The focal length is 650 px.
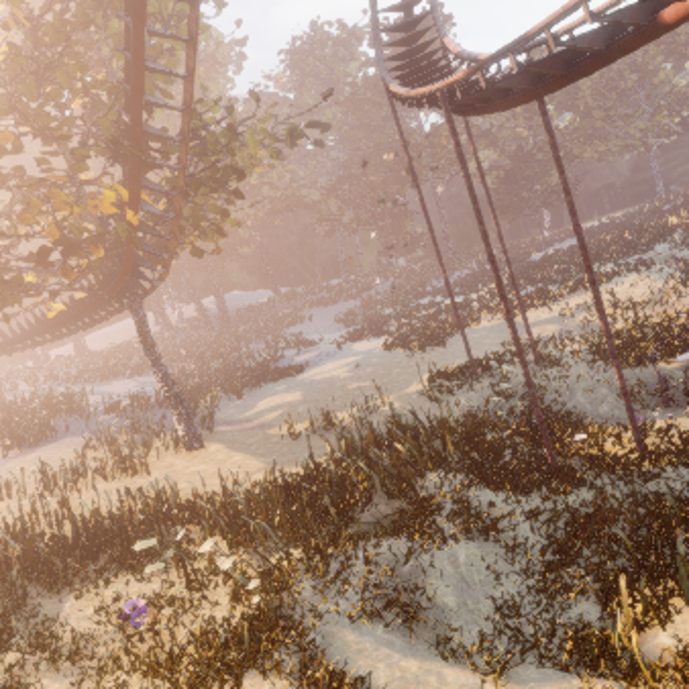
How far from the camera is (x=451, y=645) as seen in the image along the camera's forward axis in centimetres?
1139

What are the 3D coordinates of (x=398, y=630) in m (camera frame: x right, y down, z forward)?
(0.84, 4.98, 11.62)

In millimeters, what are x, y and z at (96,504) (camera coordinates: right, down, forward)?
(-7851, 5030, 19547)

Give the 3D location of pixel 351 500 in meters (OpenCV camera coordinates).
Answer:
(0.05, 3.81, 16.14)

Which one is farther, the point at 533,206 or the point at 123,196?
the point at 533,206

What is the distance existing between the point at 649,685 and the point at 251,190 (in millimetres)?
71326

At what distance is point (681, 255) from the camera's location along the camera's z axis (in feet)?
132

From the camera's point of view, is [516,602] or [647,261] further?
[647,261]

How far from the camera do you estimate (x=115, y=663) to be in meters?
11.2

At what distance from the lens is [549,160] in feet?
194

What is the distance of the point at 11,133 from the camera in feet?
58.1

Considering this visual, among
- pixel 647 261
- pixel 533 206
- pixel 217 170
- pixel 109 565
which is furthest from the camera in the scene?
pixel 533 206

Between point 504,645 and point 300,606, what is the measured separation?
3.46 m

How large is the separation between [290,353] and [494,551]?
112 ft

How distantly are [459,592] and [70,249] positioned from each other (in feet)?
47.8

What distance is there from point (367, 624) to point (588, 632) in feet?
11.5

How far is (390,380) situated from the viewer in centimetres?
2900

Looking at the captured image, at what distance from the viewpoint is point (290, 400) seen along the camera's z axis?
101ft

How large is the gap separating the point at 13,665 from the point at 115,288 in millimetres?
14715

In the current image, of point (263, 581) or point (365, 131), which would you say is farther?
point (365, 131)

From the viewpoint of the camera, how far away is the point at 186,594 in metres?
13.7

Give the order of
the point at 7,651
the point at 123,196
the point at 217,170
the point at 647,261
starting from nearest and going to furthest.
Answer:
the point at 7,651 < the point at 123,196 < the point at 217,170 < the point at 647,261

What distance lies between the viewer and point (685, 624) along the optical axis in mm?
10975
